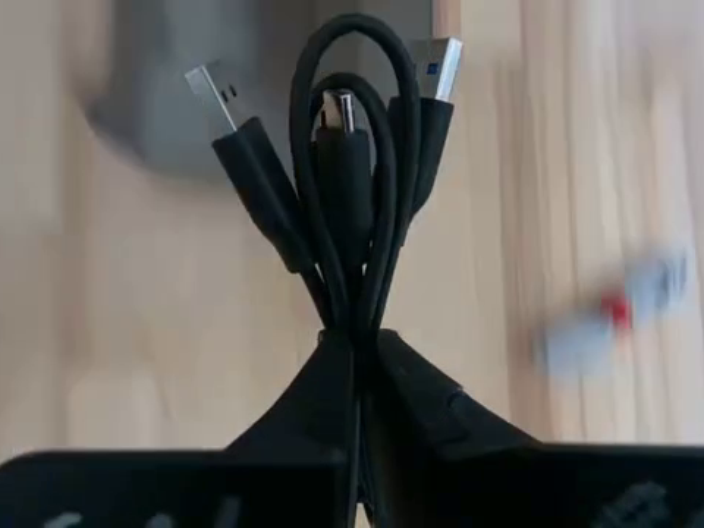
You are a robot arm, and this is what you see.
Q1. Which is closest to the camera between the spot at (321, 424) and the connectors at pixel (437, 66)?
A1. the spot at (321, 424)

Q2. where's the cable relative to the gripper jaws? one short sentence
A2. The cable is pinched between the gripper jaws.

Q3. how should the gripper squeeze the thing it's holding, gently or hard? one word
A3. Gently

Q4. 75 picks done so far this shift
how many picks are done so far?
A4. 75 picks

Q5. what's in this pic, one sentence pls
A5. A black gripper holds a bundled black cable with USB-style plugs above a light wood surface, with a grey object and a small pale and red item blurred in the background.

